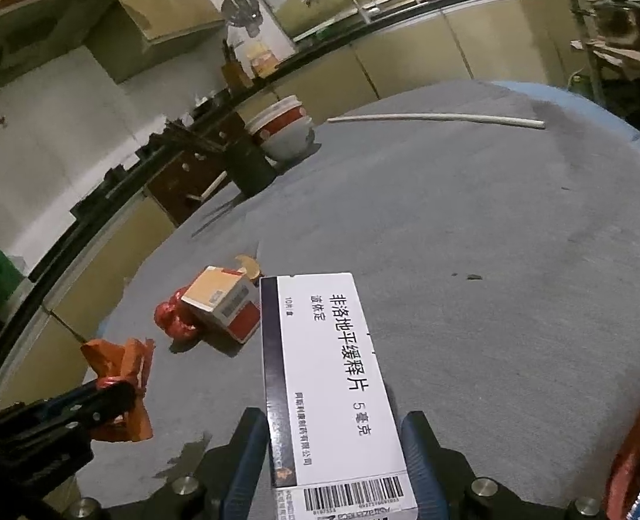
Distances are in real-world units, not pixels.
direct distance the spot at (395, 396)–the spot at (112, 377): 18 centimeters
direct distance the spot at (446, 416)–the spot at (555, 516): 11 centimeters
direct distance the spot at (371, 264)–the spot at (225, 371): 16 centimeters
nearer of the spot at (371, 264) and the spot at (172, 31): The spot at (371, 264)
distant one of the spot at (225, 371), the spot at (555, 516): The spot at (225, 371)
